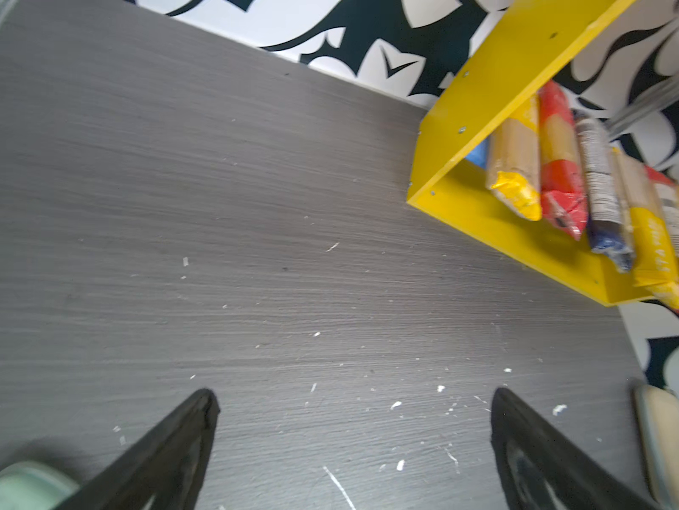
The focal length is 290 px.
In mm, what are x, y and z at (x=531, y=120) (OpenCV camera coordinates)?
(281, -185, 397)

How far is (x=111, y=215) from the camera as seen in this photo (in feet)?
1.089

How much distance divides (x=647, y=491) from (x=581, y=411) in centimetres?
15.8

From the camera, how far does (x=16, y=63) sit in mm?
348

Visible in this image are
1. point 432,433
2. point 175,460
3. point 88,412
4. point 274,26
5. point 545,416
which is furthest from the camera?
point 274,26

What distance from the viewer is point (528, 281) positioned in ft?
1.758

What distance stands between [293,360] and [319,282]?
98mm

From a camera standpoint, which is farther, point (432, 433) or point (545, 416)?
point (545, 416)

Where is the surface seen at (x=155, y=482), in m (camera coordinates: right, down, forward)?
(-0.047, 0.054, 0.076)

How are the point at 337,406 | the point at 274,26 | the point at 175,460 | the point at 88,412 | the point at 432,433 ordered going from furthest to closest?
the point at 274,26, the point at 432,433, the point at 337,406, the point at 88,412, the point at 175,460

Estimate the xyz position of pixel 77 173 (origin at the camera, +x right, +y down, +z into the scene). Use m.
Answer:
(-0.300, -0.088, 0.334)

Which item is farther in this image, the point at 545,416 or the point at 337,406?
the point at 545,416

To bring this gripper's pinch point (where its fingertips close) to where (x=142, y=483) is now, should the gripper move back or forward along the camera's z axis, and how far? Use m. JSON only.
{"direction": "back", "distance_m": 0.025}

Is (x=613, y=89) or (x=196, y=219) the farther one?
(x=613, y=89)

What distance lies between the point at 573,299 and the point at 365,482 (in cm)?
53.1

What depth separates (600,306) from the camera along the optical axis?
0.591m

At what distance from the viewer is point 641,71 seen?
57.4 centimetres

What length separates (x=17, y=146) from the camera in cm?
32.2

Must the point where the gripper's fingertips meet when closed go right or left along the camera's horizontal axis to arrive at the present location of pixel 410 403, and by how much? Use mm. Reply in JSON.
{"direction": "right", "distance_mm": 92}

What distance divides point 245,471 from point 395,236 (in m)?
0.341

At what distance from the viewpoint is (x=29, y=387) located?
0.268 meters

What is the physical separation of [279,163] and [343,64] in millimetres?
275

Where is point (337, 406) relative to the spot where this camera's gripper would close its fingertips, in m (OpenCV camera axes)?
(-0.004, 0.122, 0.252)

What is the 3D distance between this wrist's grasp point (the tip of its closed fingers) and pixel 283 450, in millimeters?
273

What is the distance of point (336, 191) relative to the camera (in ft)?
1.479

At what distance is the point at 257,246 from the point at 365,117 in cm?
31.8

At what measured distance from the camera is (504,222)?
0.554m
